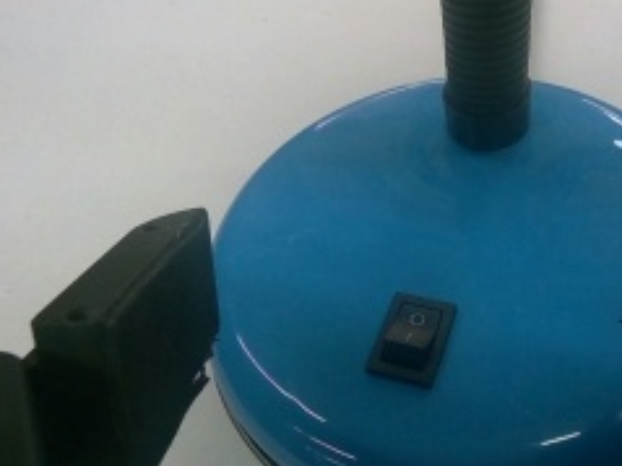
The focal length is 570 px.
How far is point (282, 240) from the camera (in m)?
0.150
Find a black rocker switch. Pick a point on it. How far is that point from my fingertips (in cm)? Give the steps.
Where the fingertips would meet: pixel (426, 279), depth ≈ 11.2 cm
Black rocker switch: pixel (412, 342), depth ≈ 12.3 cm
Forward = object depth - fingertip depth = 12.3 - 11.2 = 1.1 cm
Right of the fingertips ≈ -0.2 cm
Down from the fingertips ≈ 1.4 cm
Straight-line distance = √(forward² + right² + down²) = √(1.1² + (-0.2)² + 1.4²) = 1.8 cm
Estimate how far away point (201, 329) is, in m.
0.092
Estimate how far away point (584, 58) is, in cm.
22.1
